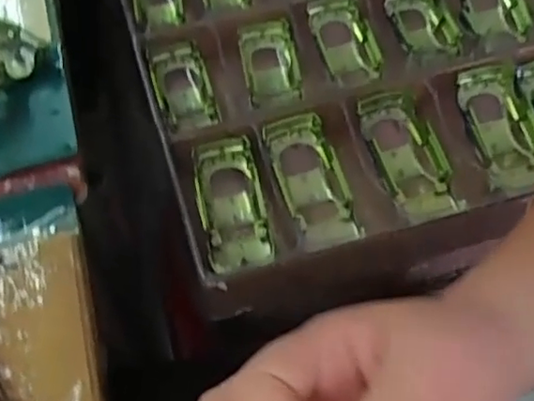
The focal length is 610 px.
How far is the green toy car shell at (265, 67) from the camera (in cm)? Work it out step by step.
Edges: (261, 22), (278, 104)
True size ≈ 8.4 cm
Size in the image = sqrt((278 - 261)^2 + (104 - 22)^2) = 84 px
Depth = focal length * true size / size in the image = 610 * 8.4 / 84 = 61.0 cm
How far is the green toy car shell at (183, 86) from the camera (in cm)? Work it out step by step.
Edges: (171, 44), (196, 127)
True size ≈ 8.7 cm
Size in the image = sqrt((196 - 171)^2 + (127 - 44)^2) = 87 px
Depth = focal length * true size / size in the image = 610 * 8.7 / 87 = 61.0 cm
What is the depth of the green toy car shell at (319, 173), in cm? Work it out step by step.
Edges: (288, 117), (334, 244)
True size ≈ 11.6 cm
Size in the image = sqrt((334 - 288)^2 + (244 - 117)^2) = 135 px
Depth = focal length * true size / size in the image = 610 * 11.6 / 135 = 52.4 cm
